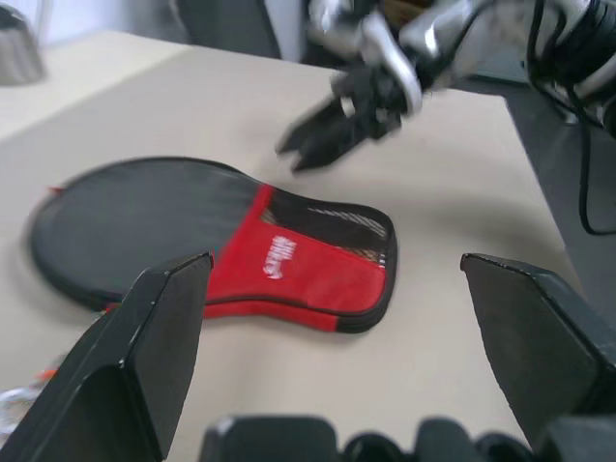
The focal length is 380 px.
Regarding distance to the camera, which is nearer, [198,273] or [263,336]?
[198,273]

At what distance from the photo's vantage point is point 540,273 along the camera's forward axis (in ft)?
0.250

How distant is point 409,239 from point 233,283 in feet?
0.520

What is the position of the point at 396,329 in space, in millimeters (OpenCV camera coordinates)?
(59, 65, 252)

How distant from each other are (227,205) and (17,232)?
0.167m

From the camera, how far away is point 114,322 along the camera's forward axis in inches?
2.53

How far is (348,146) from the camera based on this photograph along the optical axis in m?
0.334

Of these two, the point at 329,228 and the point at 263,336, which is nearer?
the point at 263,336

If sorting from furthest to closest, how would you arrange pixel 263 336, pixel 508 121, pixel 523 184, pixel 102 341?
pixel 508 121, pixel 523 184, pixel 263 336, pixel 102 341

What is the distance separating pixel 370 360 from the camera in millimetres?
230

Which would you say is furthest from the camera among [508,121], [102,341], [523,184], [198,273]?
[508,121]

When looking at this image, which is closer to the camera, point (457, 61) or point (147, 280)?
point (147, 280)

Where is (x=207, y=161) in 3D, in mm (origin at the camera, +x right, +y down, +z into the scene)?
(-101, -70, 383)

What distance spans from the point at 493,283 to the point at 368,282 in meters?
0.182

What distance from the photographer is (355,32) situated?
11.90 inches

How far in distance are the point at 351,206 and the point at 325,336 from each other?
13.3 centimetres

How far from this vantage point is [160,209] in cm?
32.8

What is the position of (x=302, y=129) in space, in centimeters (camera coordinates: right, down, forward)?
(-0.5, -9.4, 35.5)

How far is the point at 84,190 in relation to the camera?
33.6 cm

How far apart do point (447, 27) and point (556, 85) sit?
100 mm

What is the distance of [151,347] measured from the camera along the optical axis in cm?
6.4

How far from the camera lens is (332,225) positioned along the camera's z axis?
322mm
